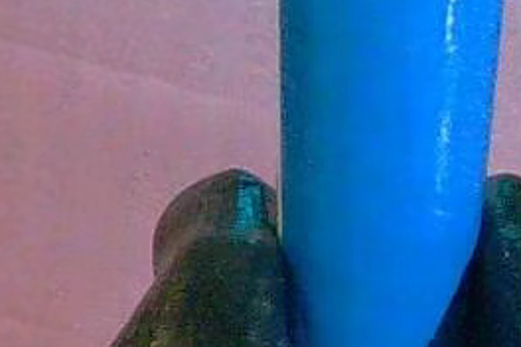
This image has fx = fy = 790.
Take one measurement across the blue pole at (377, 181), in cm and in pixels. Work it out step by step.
Actual span ≈ 2.0 cm
Edge pixels: (283, 181), (482, 181)
Span in pixels = 482 − 283 = 199 px
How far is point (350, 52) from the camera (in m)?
0.072
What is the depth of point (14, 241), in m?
0.439
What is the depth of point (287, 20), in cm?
7.5
